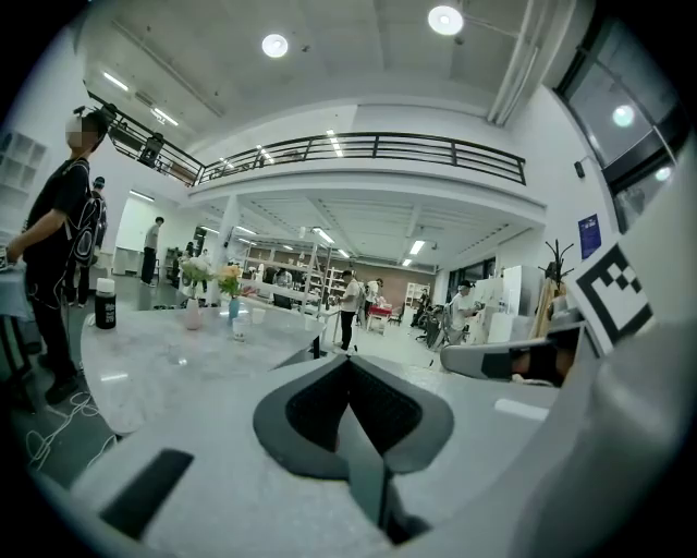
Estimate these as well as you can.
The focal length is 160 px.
The spot at (x=462, y=214) appears at a camera distance of 2.57 m.
Given the spot at (x=499, y=256) and the spot at (x=380, y=229), the farther one from the lens is the spot at (x=380, y=229).
Measured from the camera, the spot at (x=453, y=336) sits behind the spot at (x=286, y=189) by 0.38 m.
Comparing the spot at (x=496, y=206) and the spot at (x=399, y=129), the smaller distance from the camera belongs to the spot at (x=496, y=206).
